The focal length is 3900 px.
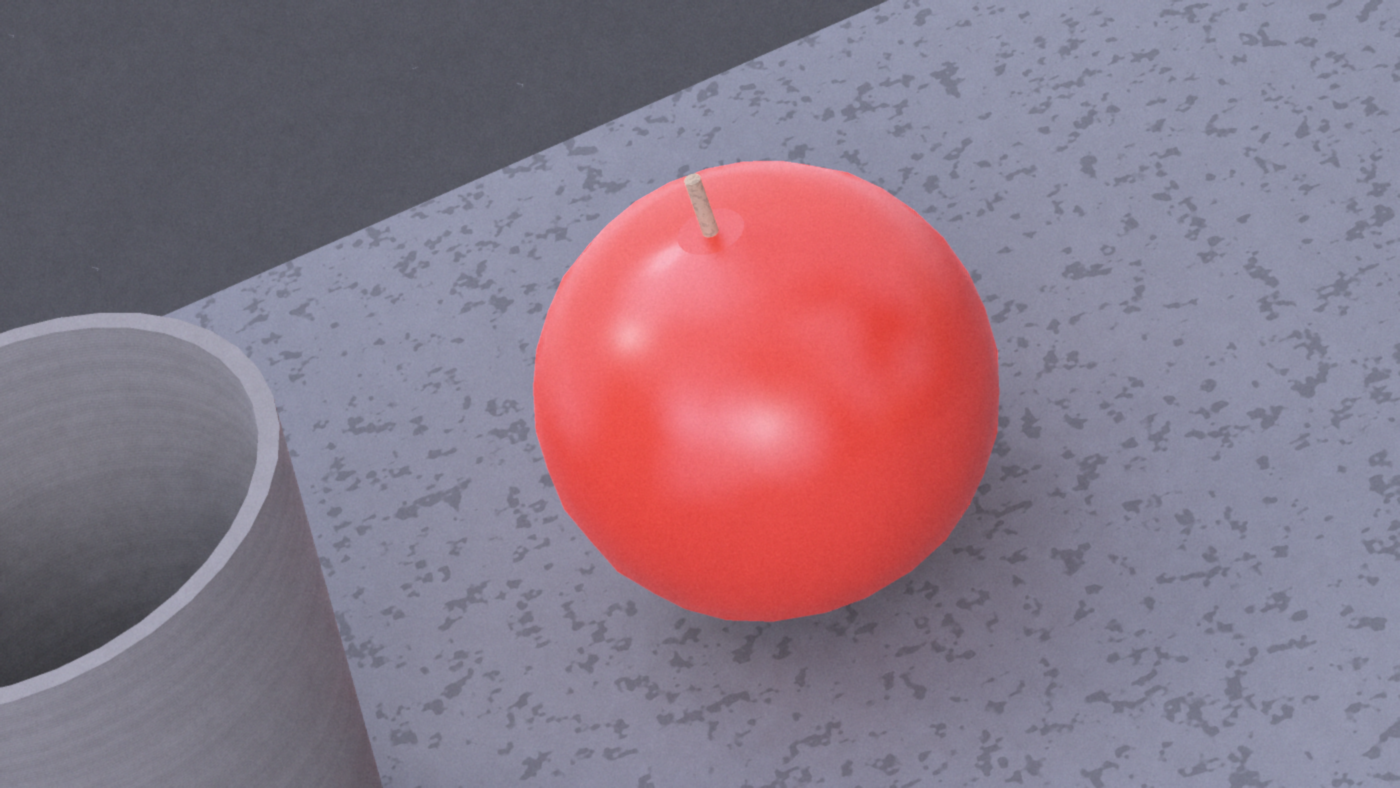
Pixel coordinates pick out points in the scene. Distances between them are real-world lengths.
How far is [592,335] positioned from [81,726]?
0.341 ft

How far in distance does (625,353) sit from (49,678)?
0.345ft

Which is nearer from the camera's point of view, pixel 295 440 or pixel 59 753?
pixel 59 753

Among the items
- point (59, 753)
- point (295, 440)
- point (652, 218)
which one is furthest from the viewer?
point (295, 440)

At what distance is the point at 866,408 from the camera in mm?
558

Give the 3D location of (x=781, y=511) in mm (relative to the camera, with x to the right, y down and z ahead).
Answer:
(12, 17, 560)

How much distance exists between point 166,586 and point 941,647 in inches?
4.57

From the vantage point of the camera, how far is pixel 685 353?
559 mm

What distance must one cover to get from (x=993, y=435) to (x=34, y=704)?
158 millimetres

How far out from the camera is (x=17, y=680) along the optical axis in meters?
0.577

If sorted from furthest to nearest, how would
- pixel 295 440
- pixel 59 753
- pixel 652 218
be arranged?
pixel 295 440 > pixel 652 218 > pixel 59 753

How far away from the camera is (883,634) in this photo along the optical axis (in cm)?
59.2

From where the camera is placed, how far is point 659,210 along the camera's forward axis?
57.9 centimetres

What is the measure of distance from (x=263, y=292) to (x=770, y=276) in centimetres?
16.1

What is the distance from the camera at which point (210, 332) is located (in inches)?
21.41

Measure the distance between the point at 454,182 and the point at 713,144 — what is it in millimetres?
1598

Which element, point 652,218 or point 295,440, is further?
point 295,440

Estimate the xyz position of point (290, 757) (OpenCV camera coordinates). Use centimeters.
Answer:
(-5.6, 5.0, 53.5)

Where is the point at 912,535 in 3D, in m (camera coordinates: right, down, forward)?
(0.031, 0.021, 0.572)

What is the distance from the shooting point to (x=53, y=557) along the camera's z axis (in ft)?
1.881

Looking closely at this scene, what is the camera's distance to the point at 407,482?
2.124 feet

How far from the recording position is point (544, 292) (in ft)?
2.212

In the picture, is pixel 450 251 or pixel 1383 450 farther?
pixel 450 251
